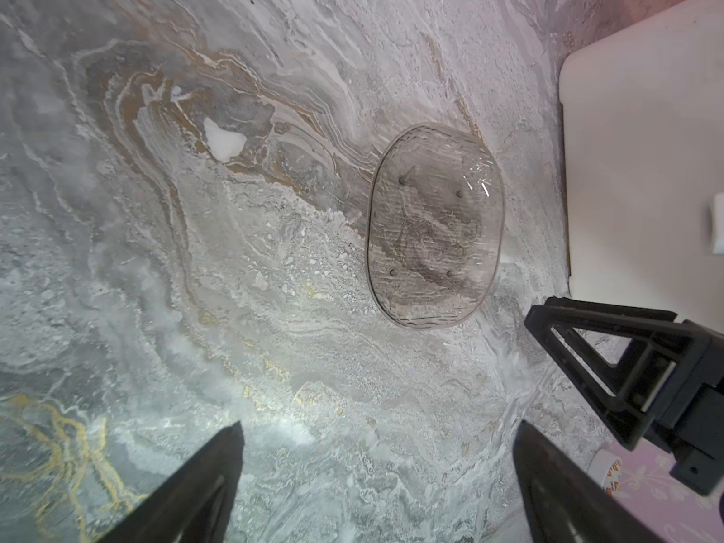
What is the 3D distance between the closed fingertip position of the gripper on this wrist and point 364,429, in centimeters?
16.7

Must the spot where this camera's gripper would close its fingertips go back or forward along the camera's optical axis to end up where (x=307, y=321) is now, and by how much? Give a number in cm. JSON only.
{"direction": "forward", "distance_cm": 11.4}

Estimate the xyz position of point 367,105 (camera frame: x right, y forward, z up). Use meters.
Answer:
(0.004, 0.206, 0.106)

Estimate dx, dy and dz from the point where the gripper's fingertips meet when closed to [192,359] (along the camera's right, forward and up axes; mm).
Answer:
(-99, 82, 4)

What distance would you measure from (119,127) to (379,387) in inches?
8.73

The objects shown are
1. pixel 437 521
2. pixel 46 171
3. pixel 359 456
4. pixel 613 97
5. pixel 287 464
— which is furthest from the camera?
pixel 437 521

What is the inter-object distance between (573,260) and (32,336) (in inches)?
18.34

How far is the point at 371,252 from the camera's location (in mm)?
225

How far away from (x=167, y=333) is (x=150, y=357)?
1.4 centimetres

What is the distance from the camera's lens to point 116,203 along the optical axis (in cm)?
15.0

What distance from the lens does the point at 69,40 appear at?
0.438 ft

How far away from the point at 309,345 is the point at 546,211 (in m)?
0.297

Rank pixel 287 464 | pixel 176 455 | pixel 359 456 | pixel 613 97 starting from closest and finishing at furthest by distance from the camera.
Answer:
1. pixel 176 455
2. pixel 287 464
3. pixel 359 456
4. pixel 613 97

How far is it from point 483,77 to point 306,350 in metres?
0.257

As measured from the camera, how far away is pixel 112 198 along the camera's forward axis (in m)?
0.149

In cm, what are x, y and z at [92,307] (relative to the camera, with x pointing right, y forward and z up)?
(-12.7, 15.2, -1.6)

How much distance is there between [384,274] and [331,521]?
0.186 metres

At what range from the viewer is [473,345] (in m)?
0.303

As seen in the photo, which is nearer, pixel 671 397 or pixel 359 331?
pixel 671 397

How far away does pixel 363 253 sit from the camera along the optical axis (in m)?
0.223

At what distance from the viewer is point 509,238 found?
0.309m

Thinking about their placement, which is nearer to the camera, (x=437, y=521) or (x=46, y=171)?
(x=46, y=171)

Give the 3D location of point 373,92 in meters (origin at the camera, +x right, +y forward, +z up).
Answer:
(0.008, 0.207, 0.115)

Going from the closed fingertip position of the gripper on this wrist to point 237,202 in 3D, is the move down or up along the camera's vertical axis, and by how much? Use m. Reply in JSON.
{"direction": "up", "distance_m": 0.086}

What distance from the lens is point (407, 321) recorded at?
25.3 cm

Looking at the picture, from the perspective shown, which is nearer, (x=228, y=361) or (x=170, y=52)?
(x=170, y=52)

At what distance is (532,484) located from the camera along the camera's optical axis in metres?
0.082
